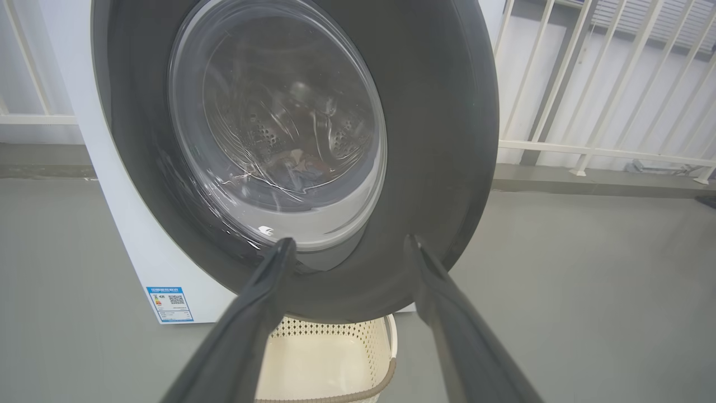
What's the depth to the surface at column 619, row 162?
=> 149.9 centimeters.
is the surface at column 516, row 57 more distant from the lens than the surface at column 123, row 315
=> Yes.
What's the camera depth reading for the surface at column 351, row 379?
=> 52.3 centimeters.
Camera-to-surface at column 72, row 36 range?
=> 30.0 centimeters.
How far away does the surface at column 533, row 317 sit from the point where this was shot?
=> 67.1 centimeters.
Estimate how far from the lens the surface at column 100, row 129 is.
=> 35.4 centimeters.
